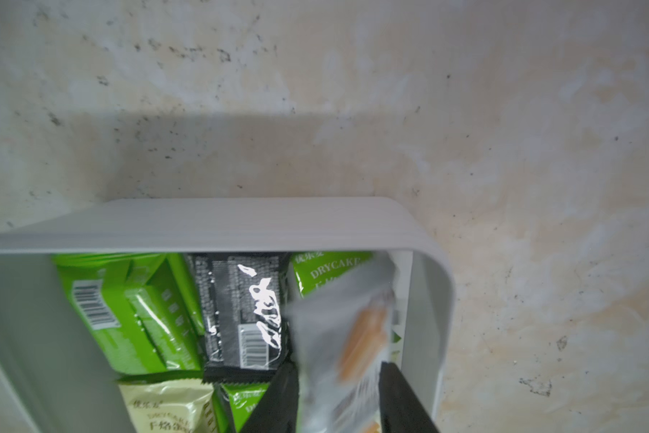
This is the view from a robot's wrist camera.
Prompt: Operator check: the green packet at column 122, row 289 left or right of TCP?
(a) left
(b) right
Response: (a) left

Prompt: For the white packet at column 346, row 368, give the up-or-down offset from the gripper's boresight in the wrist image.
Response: down: 1.8 cm

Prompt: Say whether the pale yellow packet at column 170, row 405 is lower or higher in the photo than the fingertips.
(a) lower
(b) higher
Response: (a) lower

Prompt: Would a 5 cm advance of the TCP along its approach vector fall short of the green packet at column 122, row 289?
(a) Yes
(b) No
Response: (b) No

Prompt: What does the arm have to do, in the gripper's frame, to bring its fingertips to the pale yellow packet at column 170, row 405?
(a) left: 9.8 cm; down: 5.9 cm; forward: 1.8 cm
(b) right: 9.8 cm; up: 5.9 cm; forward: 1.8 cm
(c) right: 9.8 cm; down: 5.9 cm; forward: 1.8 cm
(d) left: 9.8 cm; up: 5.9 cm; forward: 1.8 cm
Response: (a) left: 9.8 cm; down: 5.9 cm; forward: 1.8 cm

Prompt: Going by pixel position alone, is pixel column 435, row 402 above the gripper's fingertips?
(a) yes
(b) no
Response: (b) no

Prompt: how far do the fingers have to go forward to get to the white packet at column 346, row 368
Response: 1.1 cm

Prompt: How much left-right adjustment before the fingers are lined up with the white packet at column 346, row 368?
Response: right: 0.2 cm

